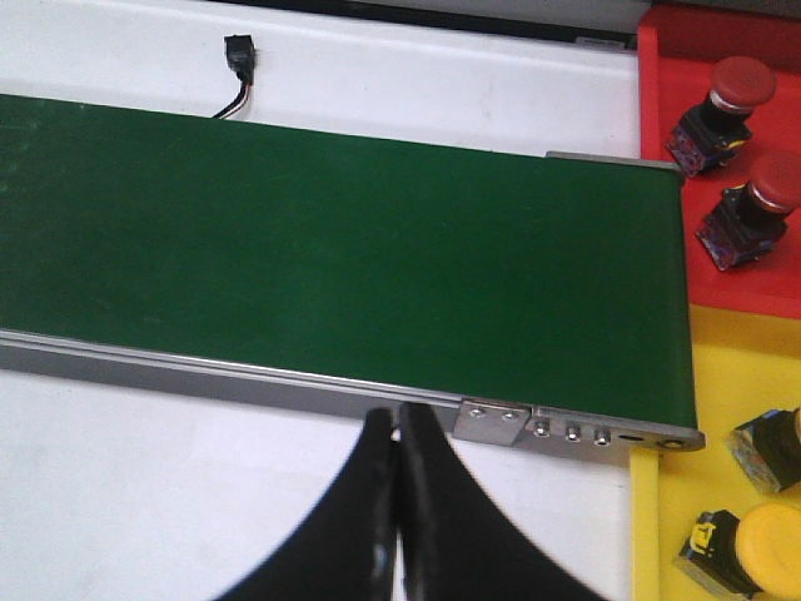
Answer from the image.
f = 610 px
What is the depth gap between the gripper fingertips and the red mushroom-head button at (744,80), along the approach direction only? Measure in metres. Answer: 0.293 m
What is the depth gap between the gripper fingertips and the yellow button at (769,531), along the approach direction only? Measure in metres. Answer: 0.109 m
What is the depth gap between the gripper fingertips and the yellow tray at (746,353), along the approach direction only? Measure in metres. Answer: 0.238 m
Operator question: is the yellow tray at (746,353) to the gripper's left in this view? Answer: no
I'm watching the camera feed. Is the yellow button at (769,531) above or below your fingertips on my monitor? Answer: below
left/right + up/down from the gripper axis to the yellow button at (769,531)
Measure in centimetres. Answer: 15.1 cm to the right; 11.5 cm down
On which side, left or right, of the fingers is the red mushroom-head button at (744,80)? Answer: right
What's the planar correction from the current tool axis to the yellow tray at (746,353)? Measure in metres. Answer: 0.205 m to the right; 0.098 m down
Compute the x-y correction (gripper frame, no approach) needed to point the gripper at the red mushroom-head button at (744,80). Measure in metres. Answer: 0.202 m to the right; 0.055 m up
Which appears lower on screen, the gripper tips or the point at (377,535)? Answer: the point at (377,535)
